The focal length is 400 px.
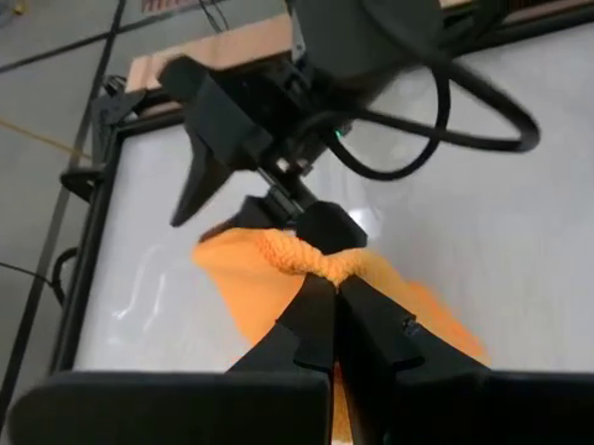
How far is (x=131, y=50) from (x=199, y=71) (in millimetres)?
2470

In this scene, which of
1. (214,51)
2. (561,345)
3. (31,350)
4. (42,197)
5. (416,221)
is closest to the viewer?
(561,345)

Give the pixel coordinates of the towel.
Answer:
(306, 258)

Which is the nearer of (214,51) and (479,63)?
(479,63)

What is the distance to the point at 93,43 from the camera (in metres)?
2.554

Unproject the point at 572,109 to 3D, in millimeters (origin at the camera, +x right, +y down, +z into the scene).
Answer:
(288, -118, 416)

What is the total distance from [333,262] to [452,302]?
30.8 cm

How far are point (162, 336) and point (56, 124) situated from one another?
7.651ft

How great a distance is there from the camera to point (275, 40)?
605 mm

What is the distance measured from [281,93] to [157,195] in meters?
0.363

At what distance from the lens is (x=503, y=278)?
36.5cm

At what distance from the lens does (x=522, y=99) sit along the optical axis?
44.0 cm

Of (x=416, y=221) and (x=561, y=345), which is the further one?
(x=416, y=221)

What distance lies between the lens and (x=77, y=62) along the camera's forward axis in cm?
251.8

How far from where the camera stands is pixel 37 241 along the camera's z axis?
1913 millimetres

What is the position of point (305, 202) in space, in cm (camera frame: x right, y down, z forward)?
(0.5, -1.3, 26.1)

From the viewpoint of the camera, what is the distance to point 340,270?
0.099 meters

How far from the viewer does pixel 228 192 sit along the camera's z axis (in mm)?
512
